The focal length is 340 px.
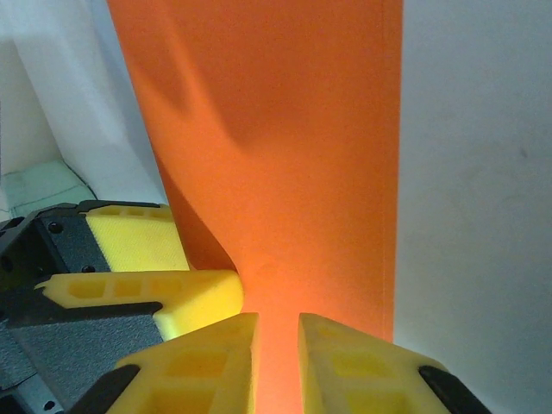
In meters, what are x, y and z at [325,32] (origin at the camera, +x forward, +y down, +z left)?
(0.073, -0.038, -0.011)

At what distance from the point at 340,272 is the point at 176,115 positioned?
0.08 m

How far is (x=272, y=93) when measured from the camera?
0.09 m

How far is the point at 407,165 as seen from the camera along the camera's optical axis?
7.0cm

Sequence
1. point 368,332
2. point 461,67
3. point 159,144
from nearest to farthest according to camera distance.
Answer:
point 461,67, point 368,332, point 159,144

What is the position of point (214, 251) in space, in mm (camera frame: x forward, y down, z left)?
(138, 18, 24)

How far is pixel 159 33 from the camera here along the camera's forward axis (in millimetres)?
109

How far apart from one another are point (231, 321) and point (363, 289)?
3.9cm

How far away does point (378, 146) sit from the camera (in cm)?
7.5

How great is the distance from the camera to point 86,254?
0.535ft

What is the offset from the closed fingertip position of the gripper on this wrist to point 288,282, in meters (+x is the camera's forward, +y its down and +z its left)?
(0.028, -0.007, -0.004)

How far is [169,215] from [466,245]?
142 millimetres

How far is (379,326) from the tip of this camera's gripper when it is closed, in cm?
2.9

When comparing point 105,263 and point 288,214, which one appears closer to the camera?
point 288,214

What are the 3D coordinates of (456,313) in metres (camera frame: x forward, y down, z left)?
(0.075, 0.024, -0.041)

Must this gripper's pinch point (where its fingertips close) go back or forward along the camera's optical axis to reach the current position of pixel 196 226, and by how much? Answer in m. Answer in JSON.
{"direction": "forward", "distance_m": 0.043}

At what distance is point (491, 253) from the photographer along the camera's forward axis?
64mm

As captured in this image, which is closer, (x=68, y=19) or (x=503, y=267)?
(x=503, y=267)

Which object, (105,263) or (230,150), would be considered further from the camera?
(105,263)

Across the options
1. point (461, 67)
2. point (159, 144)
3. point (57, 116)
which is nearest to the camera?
point (461, 67)

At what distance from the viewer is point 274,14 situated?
8.2 centimetres

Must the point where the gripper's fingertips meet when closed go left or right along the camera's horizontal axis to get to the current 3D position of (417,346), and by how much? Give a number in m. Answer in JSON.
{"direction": "right", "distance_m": 0.036}

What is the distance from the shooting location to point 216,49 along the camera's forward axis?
10.0 centimetres

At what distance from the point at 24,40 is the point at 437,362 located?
51.9cm

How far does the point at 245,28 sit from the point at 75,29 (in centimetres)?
18.5

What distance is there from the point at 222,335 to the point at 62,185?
0.45 meters

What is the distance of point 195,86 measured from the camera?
111 millimetres
